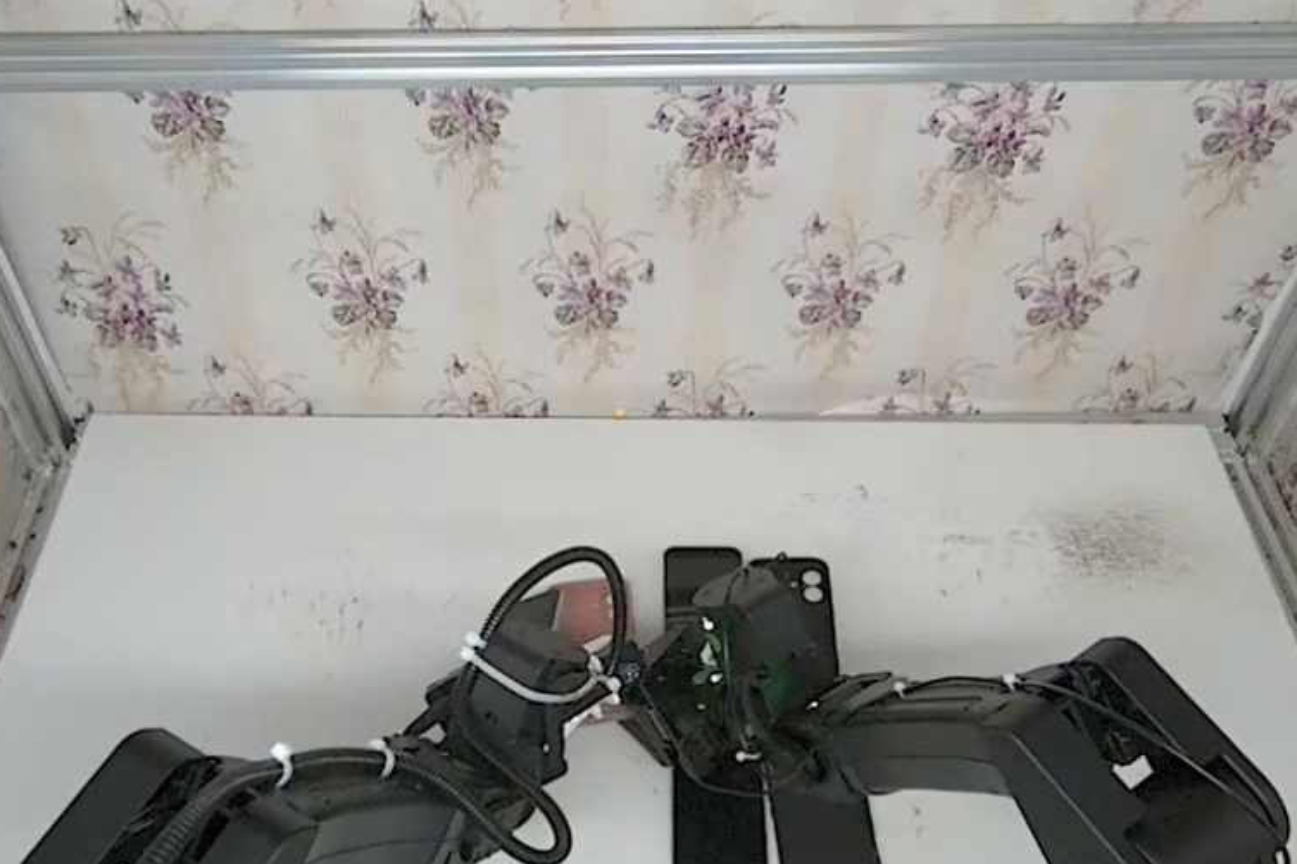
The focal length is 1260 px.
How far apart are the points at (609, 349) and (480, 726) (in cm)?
57.0
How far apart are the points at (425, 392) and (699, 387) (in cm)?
27.3
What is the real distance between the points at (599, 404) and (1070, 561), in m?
0.471
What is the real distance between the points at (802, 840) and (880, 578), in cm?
27.2
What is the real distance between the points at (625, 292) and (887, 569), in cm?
36.0
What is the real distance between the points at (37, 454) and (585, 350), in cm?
55.3
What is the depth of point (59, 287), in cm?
117.7
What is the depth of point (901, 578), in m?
1.120
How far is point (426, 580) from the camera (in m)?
1.104
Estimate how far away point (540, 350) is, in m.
1.228
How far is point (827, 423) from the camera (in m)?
1.278
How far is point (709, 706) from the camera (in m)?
0.890
